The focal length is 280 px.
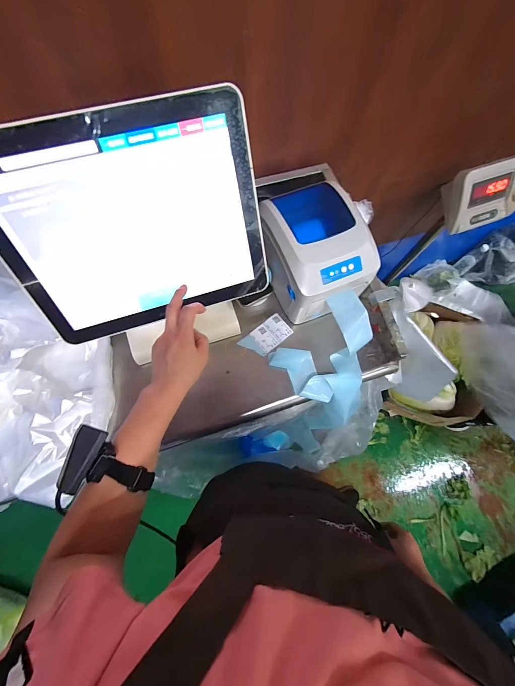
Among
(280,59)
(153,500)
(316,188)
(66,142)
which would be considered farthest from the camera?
(153,500)

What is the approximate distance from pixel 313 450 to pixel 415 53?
0.920 m

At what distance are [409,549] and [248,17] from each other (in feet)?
2.986

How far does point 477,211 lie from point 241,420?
0.845 metres

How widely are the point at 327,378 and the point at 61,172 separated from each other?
1.742 ft

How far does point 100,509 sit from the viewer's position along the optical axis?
0.312 metres

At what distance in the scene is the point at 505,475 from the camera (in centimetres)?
126.1

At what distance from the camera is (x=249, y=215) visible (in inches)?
16.78

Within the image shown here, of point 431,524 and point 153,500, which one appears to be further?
point 431,524

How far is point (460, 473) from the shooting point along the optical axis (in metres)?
1.277

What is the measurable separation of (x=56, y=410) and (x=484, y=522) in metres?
1.625

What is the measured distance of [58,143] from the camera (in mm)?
324

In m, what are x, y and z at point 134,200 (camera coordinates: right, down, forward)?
(-0.163, -0.189, 0.376)

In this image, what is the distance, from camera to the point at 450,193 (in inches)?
30.26

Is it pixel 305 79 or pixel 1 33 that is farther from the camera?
pixel 305 79

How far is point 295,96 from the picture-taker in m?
0.515

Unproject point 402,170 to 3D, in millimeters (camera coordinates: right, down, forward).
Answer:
(403, -481, 790)

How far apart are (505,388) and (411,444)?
668 mm

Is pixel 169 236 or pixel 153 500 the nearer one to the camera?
pixel 169 236

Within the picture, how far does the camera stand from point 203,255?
44.5 centimetres

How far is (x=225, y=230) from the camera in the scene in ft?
1.419

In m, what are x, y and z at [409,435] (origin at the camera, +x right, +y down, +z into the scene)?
(0.704, 0.427, 1.310)

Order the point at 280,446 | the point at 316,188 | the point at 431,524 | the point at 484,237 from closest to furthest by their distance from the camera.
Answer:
the point at 316,188
the point at 280,446
the point at 431,524
the point at 484,237
